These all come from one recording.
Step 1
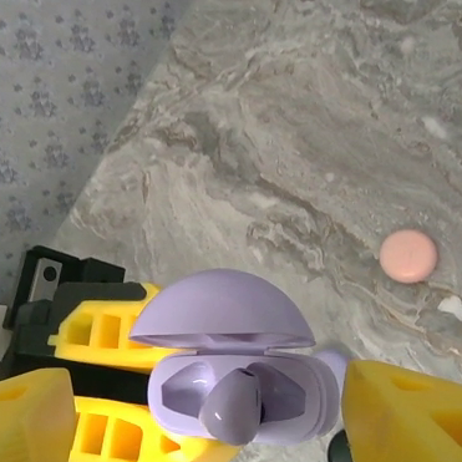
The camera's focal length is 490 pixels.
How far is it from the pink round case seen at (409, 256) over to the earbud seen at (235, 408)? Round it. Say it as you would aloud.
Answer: Thirty-seven centimetres
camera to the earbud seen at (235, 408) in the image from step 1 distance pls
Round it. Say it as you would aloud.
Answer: Eleven centimetres
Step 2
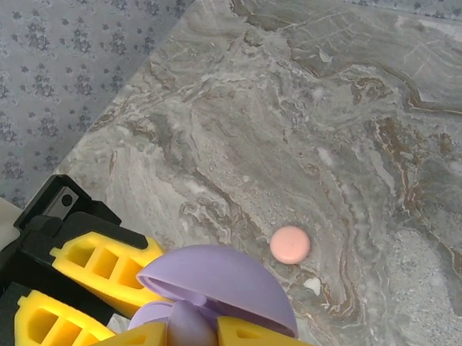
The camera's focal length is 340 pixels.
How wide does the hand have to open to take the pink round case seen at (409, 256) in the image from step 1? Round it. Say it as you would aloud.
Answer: Five centimetres
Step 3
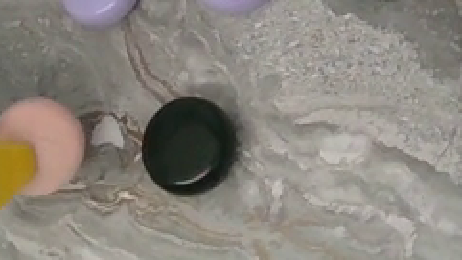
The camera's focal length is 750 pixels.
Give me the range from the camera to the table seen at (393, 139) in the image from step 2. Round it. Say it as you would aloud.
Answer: Forty-four centimetres
